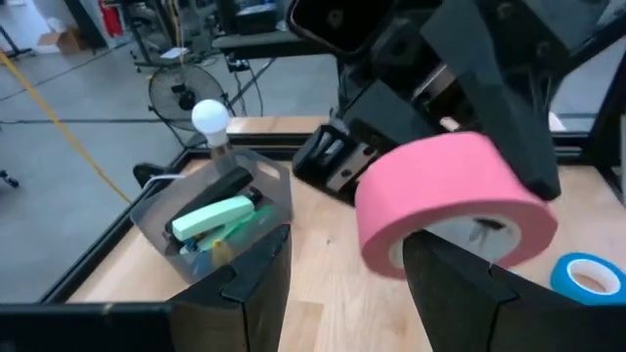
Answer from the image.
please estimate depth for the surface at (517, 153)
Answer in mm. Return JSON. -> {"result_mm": 90}
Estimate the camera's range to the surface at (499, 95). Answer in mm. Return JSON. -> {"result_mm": 101}
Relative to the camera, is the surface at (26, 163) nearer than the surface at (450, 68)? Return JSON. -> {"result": false}
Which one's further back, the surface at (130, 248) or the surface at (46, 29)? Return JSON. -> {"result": "surface at (46, 29)"}
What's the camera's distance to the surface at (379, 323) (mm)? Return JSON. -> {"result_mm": 341}
